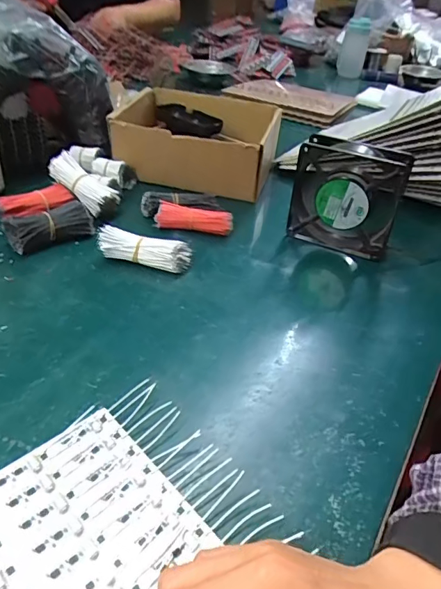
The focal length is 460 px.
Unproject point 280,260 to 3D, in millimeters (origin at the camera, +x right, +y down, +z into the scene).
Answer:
(71, -40, 536)

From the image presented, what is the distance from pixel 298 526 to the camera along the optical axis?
285 mm

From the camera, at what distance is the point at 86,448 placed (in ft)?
1.04

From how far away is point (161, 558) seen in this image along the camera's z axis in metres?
0.27

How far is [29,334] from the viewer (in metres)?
0.41

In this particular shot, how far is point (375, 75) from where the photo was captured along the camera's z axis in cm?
153.4

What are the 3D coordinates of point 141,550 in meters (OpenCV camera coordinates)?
(-0.046, 0.150, 0.268)

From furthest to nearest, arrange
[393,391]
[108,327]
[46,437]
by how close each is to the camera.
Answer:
1. [108,327]
2. [393,391]
3. [46,437]

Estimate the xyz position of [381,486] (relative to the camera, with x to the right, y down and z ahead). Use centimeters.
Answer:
(11.0, 13.1, 31.2)

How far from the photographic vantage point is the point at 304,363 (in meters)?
0.40

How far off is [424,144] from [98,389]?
0.51 metres

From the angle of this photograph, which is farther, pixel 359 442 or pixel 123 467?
pixel 359 442

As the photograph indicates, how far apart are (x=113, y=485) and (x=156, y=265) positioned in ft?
0.83

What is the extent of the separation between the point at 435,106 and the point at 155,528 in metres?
0.58

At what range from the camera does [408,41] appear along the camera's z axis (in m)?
1.68

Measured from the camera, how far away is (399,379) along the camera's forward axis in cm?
39.3

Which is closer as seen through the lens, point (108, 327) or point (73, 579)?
point (73, 579)

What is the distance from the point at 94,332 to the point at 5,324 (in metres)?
0.08

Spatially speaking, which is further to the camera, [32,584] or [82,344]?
[82,344]

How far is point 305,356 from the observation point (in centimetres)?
40.4

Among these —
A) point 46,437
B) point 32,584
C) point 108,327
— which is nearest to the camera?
point 32,584

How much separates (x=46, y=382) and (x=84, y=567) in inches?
5.90
